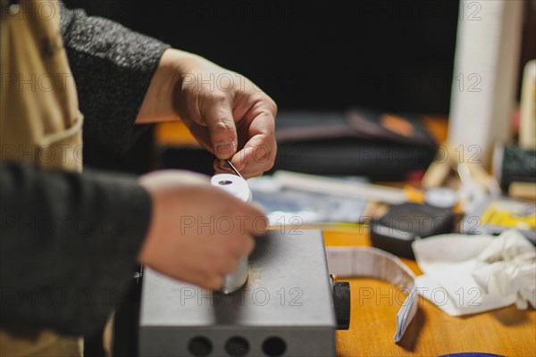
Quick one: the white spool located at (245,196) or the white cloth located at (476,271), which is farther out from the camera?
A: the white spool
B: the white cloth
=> B
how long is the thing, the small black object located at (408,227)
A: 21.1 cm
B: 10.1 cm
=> B
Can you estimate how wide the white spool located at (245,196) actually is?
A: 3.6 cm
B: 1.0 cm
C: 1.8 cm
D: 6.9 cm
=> A
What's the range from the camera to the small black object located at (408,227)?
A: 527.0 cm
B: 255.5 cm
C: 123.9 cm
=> C
